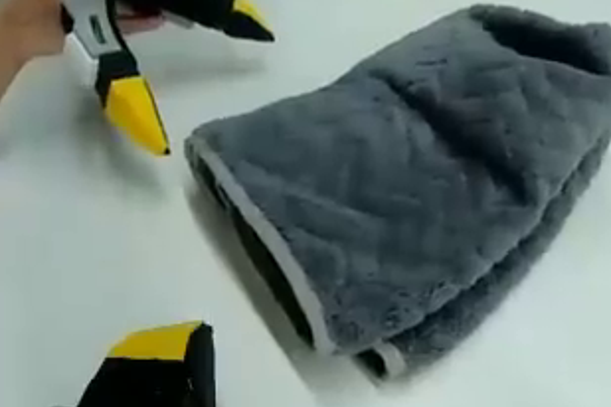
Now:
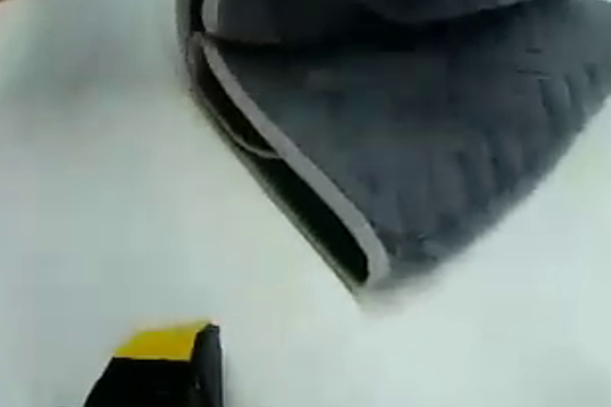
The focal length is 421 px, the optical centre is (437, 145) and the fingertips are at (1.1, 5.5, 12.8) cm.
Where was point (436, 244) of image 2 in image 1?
[443, 329]
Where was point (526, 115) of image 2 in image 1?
[518, 207]
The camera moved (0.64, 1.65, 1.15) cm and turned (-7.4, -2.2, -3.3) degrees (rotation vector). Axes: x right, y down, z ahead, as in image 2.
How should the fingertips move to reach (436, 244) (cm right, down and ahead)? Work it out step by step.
In image 1: (443, 329)
Lens distortion: too large to triangulate
Estimated depth: about 14.7 cm
Right of the camera = (x - centre x) * depth / focal length = (436 - 437) * 14.7 / 421 = 0.0 cm
Down from the camera = (y - centre y) * depth / focal length = (244 - 145) * 14.7 / 421 = 3.5 cm
Offset = (right, down, depth) - fingertips = (0.0, 3.5, 14.7) - (1.1, 5.5, 12.8) = (-1.1, -2.0, 1.9) cm
If I closed now, would that point be between the fingertips? no
